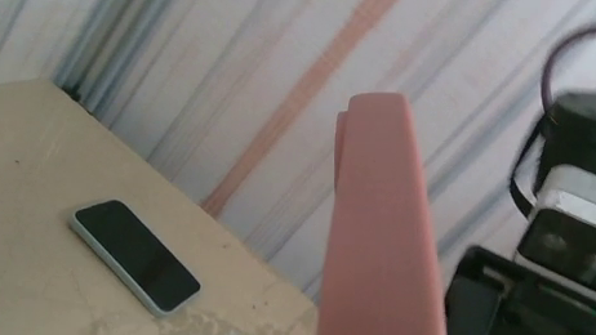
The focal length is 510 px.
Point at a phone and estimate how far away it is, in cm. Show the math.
Location: (112, 231)
Edges: (90, 206), (181, 304)
Size in the image = √((181 − 90)² + (304 − 206)²) = 134 px
True size ≈ 14.7 cm
Depth = focal length × true size / size in the image = 510 × 14.7 / 134 = 55.9 cm
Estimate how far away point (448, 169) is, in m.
0.707
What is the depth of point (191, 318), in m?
0.547
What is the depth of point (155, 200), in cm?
64.6
